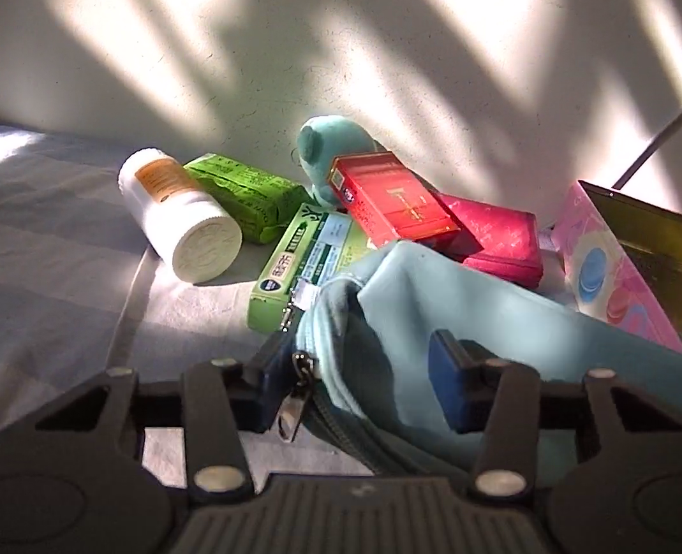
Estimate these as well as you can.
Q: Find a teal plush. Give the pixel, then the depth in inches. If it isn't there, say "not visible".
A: (327, 141), 14 in
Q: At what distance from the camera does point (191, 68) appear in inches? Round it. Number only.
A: 16
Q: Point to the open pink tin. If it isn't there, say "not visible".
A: (582, 256)
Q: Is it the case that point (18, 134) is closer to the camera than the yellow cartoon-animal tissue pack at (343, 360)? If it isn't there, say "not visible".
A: not visible
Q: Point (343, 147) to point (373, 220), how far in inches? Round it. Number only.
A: 3
